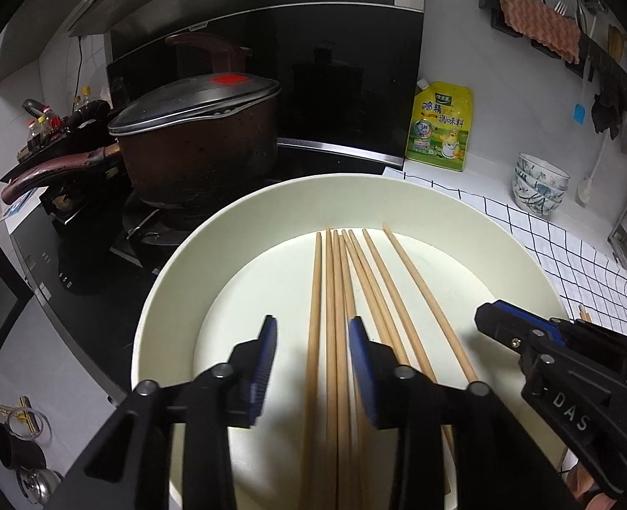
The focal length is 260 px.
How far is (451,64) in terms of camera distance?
335 millimetres

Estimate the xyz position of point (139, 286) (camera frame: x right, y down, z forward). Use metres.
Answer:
(-0.189, 0.034, 0.231)

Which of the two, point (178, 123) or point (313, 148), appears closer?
point (178, 123)

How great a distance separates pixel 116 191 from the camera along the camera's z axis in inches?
15.11

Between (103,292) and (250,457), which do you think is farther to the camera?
(103,292)

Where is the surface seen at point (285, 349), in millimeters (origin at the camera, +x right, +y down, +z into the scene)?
(-19, 65, 169)

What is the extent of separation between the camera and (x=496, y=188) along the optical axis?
0.41 meters

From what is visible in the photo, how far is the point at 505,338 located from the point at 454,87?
1.579 ft

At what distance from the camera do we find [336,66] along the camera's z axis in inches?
14.08

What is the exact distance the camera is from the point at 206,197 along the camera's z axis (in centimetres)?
22.0

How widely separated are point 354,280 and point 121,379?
22.6 centimetres

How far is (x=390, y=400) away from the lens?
0.226ft

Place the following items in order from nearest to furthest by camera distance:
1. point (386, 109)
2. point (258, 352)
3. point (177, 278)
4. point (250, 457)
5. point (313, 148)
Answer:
point (258, 352)
point (250, 457)
point (177, 278)
point (386, 109)
point (313, 148)

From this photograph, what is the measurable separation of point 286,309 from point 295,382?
0.191 ft

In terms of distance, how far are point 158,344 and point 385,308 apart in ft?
0.52

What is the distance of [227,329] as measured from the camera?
0.18m

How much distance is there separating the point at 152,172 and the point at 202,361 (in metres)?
0.17

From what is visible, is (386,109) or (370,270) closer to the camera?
(370,270)

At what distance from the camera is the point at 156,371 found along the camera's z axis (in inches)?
4.35

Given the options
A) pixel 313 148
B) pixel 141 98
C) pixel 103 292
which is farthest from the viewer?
pixel 313 148

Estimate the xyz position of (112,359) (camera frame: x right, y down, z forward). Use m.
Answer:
(-0.188, 0.096, 0.170)

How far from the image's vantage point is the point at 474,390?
0.208 feet

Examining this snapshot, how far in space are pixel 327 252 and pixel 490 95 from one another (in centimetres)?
47.0
